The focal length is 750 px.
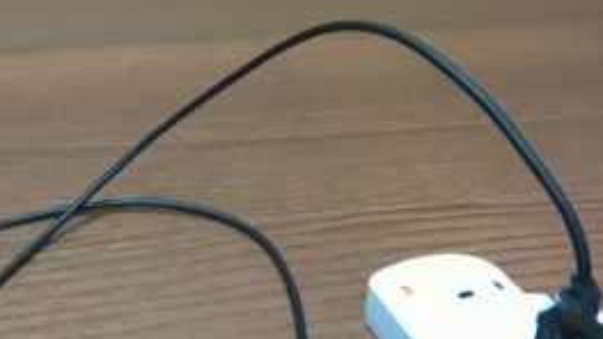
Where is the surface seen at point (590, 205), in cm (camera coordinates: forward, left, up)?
(46.4, -16.1, -1.8)

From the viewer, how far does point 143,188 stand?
44.6cm

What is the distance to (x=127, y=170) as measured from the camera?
18.16 inches

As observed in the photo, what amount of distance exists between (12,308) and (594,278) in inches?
11.40

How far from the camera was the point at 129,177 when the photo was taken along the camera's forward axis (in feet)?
1.491

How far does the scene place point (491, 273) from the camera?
0.367 m

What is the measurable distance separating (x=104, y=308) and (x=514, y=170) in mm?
268

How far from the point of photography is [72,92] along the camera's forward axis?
53.9cm

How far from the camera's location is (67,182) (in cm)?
44.6

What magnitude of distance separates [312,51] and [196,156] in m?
0.188

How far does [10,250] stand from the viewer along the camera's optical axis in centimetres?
39.1

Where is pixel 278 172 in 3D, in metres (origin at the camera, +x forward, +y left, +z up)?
(0.471, 0.016, -0.001)

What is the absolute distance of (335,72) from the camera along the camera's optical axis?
1.946 feet

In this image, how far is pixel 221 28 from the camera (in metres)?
0.631

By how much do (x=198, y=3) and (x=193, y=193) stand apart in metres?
0.228

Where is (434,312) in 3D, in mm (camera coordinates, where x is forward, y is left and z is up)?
(343, -54, -60)

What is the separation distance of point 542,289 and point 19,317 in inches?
10.09

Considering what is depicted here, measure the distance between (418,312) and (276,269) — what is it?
85mm
